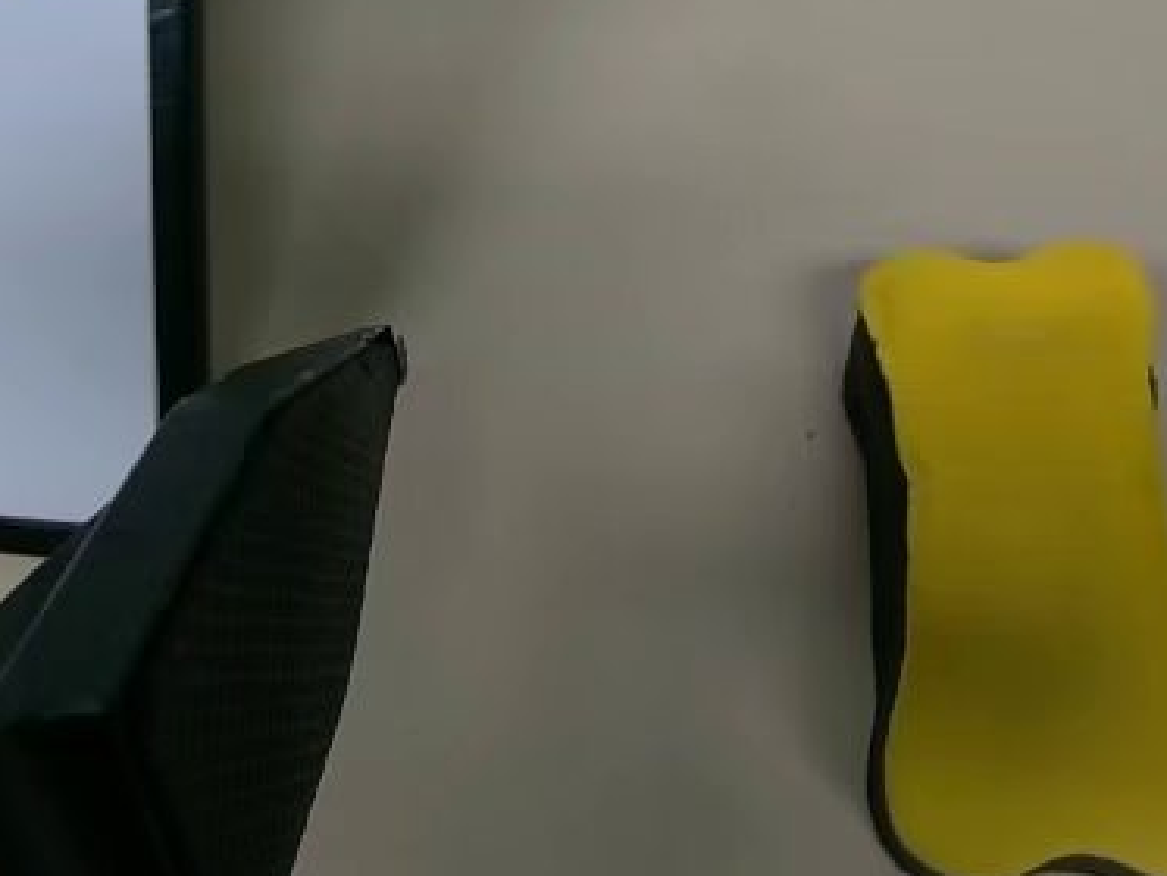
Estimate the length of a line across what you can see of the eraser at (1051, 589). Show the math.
True size: about 7.1 cm
Edges: (1031, 253), (1069, 872)
Apparent size = sqrt((1069 - 1031)^2 + (872 - 253)^2) = 620 px
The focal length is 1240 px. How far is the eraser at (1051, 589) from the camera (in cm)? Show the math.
Depth = focal length * true size / apparent size = 1240 * 7.1 / 620 = 14.2 cm
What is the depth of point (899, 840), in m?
0.139
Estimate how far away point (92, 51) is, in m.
0.138
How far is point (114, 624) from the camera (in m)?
0.061
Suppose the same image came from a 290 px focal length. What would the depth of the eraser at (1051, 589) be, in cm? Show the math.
Depth = focal length * true size / apparent size = 290 * 7.1 / 620 = 3.3 cm
